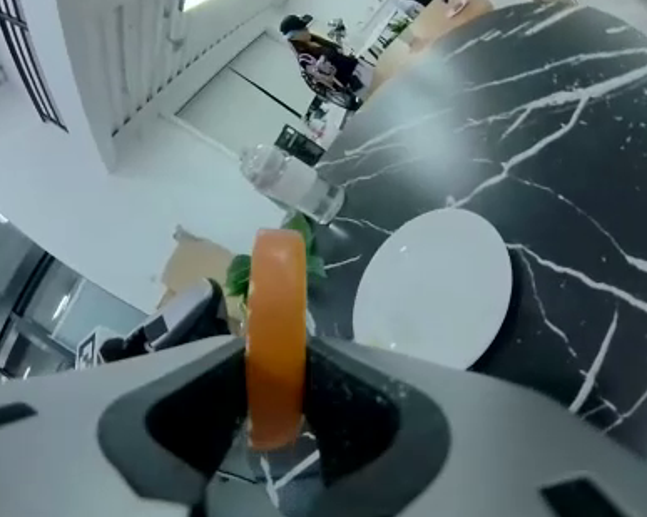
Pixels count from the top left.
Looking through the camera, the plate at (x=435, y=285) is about 20.9 cm away.
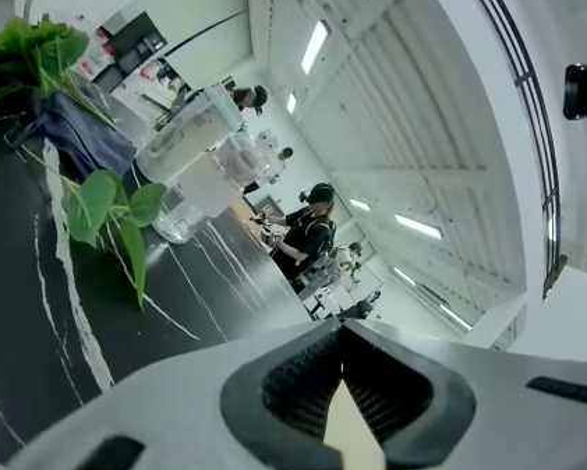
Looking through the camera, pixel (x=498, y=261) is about 197.3 cm away.
